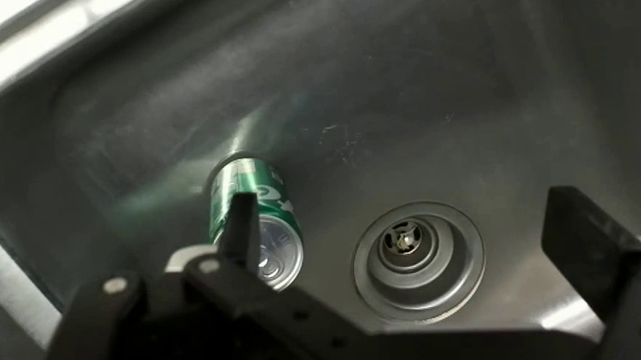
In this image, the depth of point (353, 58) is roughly 0.383 m.
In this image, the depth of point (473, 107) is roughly 0.411 m.
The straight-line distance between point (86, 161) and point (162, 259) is 0.095 m.
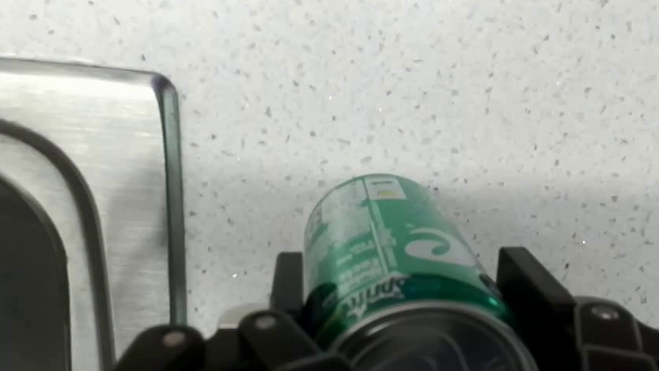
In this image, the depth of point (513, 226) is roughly 0.253 m.
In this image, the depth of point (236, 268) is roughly 0.242 m.
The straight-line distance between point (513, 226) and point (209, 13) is 0.153 m.
